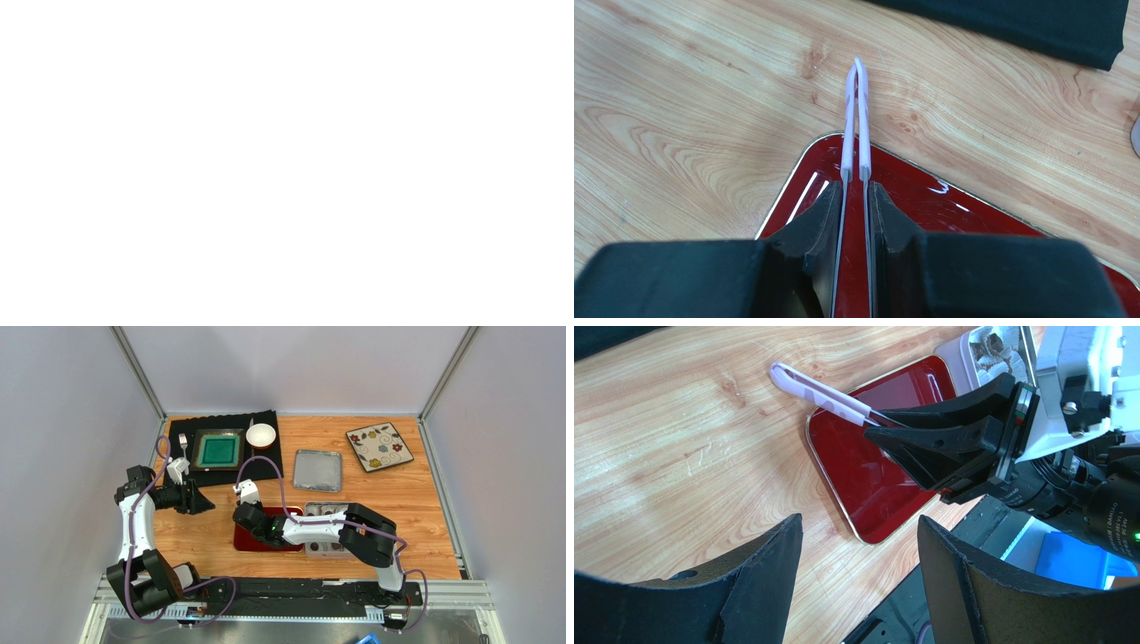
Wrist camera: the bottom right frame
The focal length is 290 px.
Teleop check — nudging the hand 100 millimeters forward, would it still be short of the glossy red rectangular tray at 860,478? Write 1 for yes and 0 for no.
1
